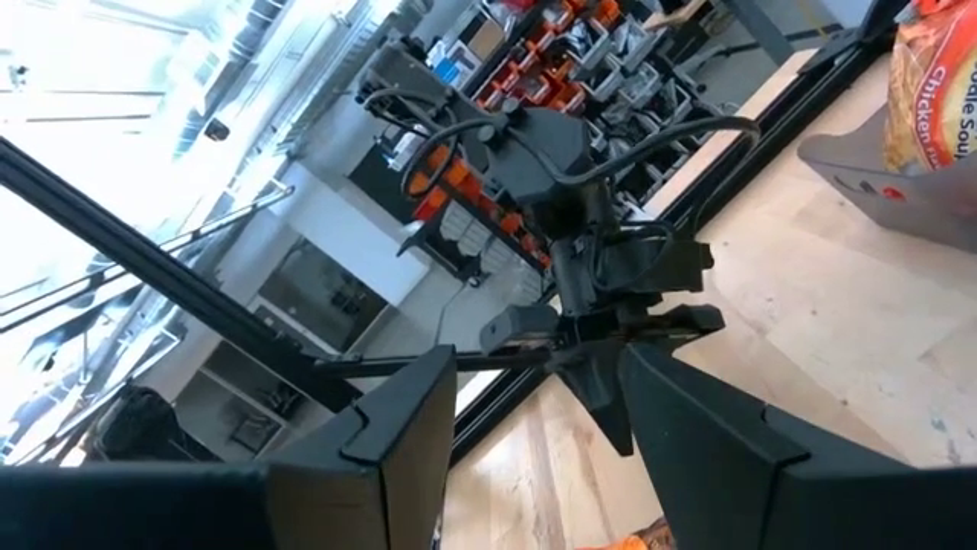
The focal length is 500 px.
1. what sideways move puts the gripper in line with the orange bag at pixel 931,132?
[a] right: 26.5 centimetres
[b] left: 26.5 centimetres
a
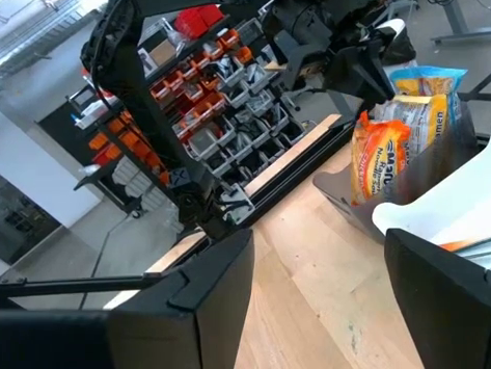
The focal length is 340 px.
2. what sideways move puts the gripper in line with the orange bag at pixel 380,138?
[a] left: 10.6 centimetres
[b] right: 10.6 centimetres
b
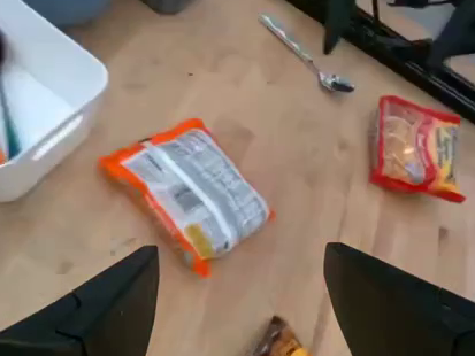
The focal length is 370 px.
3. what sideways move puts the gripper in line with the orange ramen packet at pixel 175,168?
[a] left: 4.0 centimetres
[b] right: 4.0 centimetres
a
